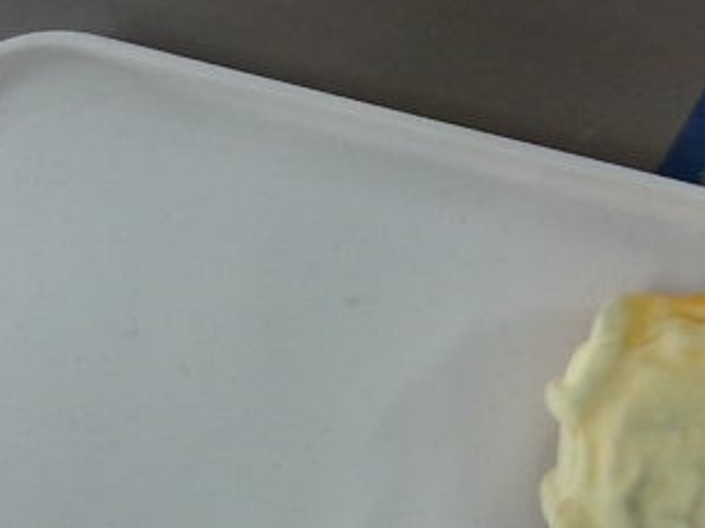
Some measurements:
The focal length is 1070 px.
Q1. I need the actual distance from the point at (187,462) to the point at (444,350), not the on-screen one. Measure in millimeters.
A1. 65 millimeters

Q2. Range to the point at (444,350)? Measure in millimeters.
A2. 245 millimeters

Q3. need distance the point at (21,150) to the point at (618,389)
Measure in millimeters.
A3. 139 millimeters

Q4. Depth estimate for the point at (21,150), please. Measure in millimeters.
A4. 238 millimeters

